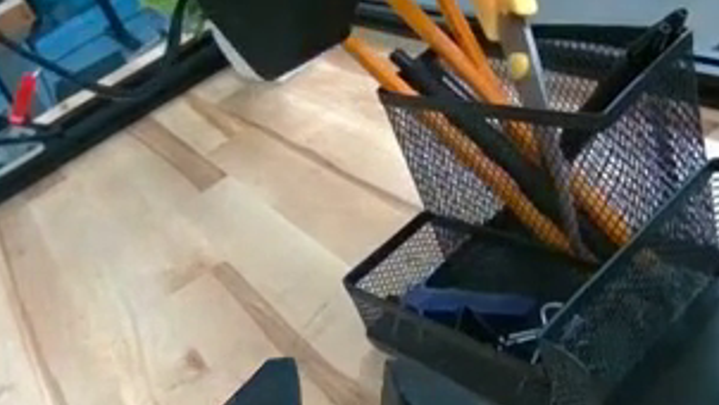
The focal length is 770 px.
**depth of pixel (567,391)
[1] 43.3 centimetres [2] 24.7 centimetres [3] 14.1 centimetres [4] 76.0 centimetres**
[2] 24.7 centimetres

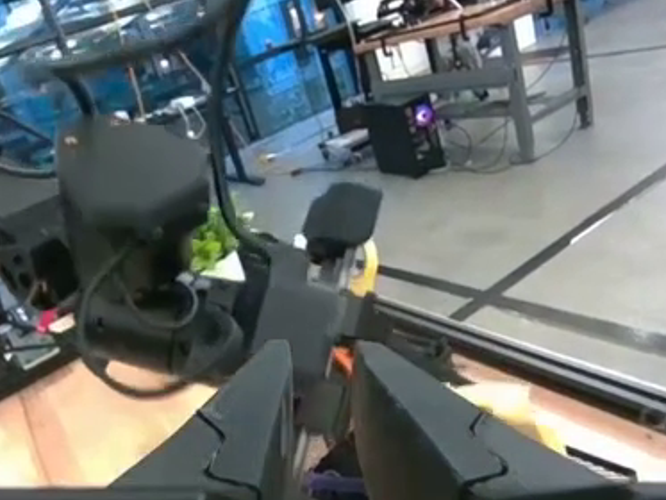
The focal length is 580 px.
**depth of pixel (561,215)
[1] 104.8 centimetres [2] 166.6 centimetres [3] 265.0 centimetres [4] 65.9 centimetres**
[3] 265.0 centimetres

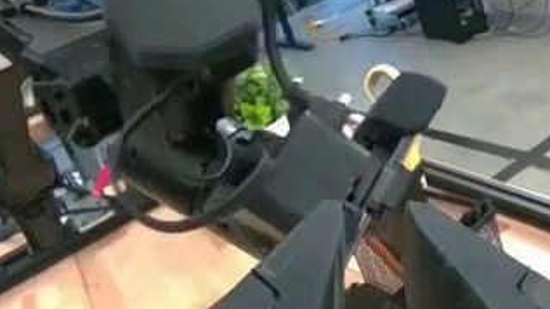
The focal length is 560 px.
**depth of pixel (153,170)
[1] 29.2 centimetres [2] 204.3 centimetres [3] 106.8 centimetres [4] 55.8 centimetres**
[1] 29.2 centimetres

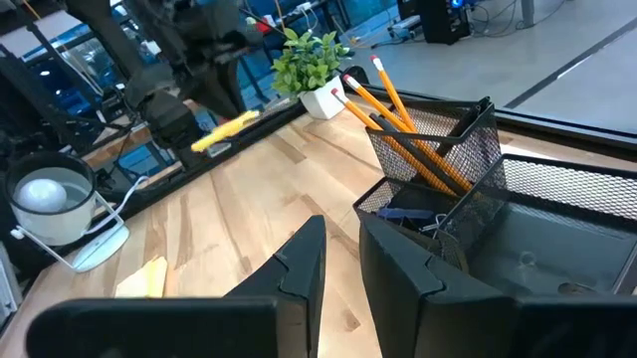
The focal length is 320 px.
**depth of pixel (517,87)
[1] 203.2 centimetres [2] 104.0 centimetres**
[1] 203.2 centimetres

